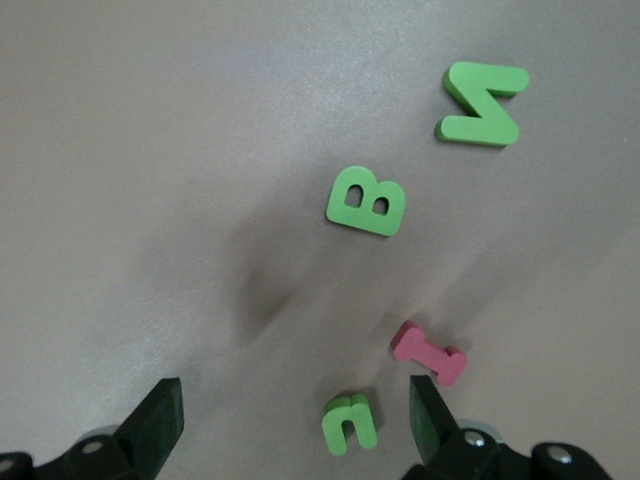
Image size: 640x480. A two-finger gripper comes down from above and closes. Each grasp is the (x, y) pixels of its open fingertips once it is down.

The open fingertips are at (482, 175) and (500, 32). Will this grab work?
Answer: Yes

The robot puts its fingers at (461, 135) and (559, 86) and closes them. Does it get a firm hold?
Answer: No

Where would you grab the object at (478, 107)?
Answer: [[412, 97], [543, 114]]

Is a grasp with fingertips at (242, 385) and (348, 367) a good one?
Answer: No

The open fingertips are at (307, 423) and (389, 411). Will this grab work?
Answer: Yes

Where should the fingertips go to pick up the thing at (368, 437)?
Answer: [[301, 429], [395, 410]]

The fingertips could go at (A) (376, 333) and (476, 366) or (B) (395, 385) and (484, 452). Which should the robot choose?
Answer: A

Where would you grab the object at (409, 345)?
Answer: [[378, 316], [474, 384]]

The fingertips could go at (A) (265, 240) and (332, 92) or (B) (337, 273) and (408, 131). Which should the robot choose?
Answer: B

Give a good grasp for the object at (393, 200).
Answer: [[277, 220], [451, 180]]

